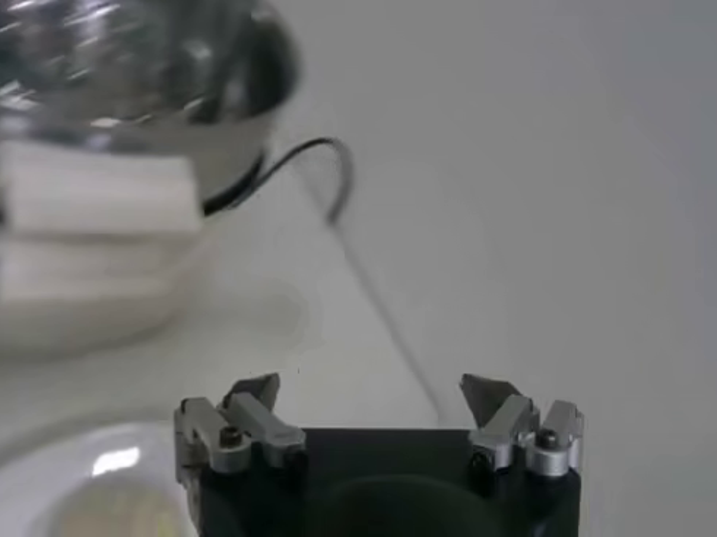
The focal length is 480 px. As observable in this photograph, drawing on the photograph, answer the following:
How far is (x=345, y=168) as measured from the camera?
1.896ft

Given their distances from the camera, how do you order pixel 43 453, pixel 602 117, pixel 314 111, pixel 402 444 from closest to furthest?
1. pixel 402 444
2. pixel 43 453
3. pixel 602 117
4. pixel 314 111

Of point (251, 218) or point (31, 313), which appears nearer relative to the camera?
point (31, 313)

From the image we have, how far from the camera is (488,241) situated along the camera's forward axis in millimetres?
431

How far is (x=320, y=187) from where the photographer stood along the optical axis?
2.075ft

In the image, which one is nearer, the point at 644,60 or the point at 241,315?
the point at 644,60

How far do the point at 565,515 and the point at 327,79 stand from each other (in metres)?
0.556

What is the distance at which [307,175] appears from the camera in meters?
0.644

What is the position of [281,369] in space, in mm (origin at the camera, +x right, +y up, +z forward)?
(-70, -91, 429)

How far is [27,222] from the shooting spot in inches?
7.59

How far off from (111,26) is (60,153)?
8.02 inches

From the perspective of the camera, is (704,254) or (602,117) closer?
(704,254)

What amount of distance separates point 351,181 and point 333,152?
59 mm

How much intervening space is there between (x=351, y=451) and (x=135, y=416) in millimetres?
253

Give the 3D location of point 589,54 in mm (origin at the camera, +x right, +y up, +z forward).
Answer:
(169, 157, 352)

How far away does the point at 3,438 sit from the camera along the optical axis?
29.5 cm

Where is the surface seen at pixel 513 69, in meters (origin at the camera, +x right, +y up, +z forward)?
(0.129, 0.166, 0.400)

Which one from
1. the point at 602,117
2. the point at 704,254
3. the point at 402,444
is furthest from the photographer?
the point at 602,117

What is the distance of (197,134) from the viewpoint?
0.775 feet

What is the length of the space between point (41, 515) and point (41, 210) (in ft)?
0.619

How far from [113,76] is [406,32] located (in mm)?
287

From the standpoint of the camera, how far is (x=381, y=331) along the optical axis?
1.710ft

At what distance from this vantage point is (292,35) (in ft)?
2.082
